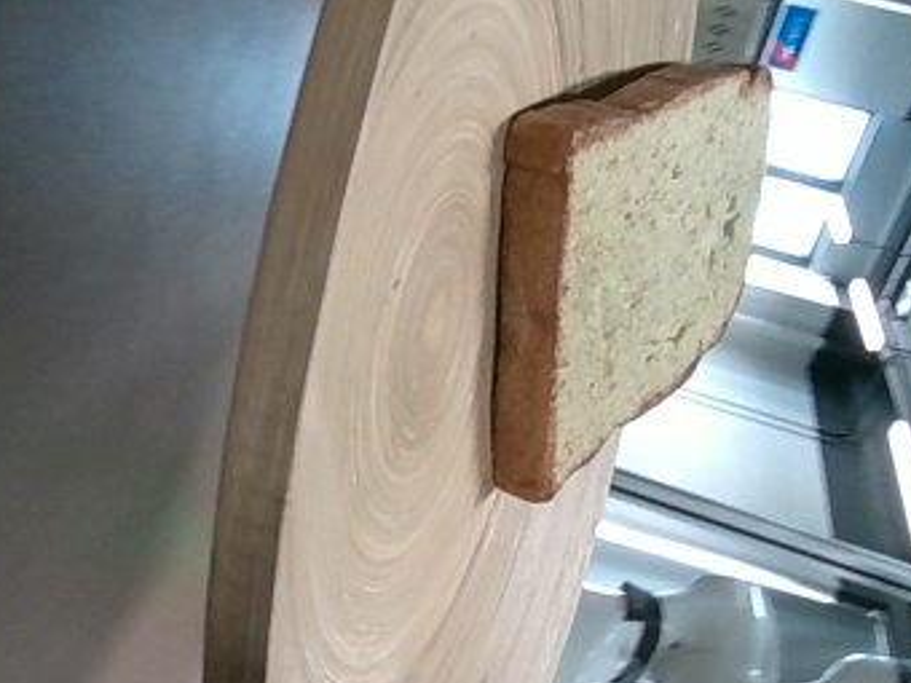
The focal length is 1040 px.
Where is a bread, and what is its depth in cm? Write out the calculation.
Position in the image: (625, 263)
Endpoints: (621, 426), (639, 67)
Span in pixels = sqrt((639 - 621)^2 + (426 - 67)^2) = 359 px
Real span ≈ 9.3 cm
Depth = focal length * real span / span in pixels = 1040 * 9.3 / 359 = 26.9 cm
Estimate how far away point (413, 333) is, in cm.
19.7
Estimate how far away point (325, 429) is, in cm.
17.1
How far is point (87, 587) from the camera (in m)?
0.333
